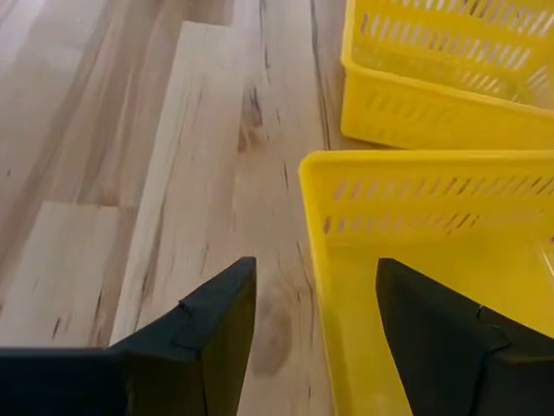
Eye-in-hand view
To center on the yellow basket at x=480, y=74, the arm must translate right.
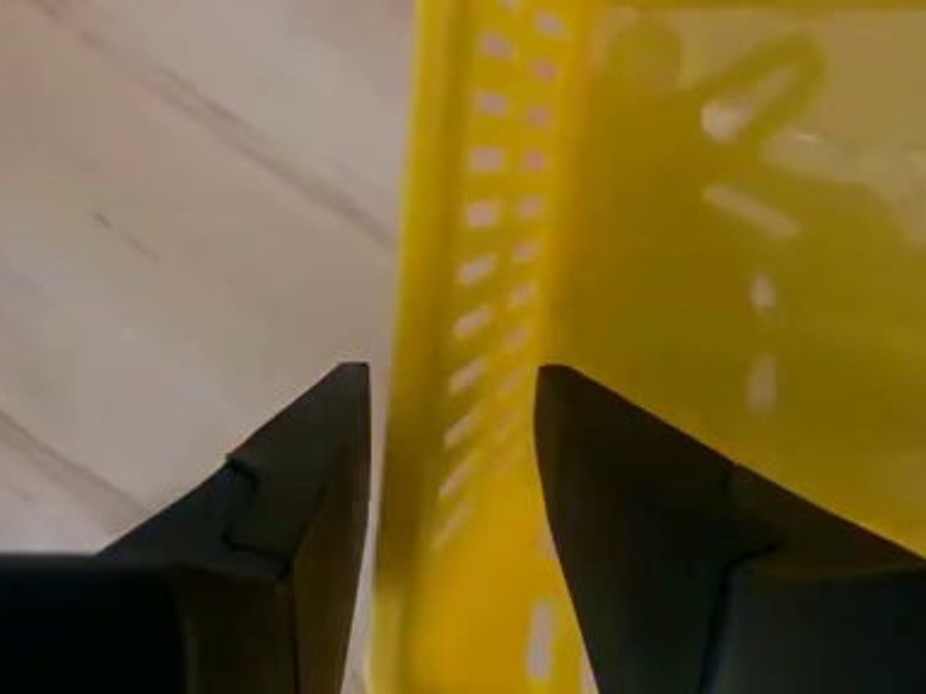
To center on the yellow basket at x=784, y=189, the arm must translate right.
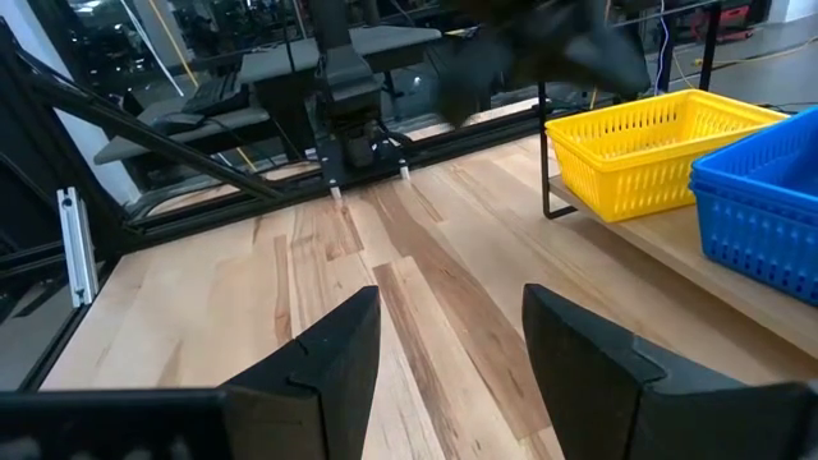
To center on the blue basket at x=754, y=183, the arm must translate right.
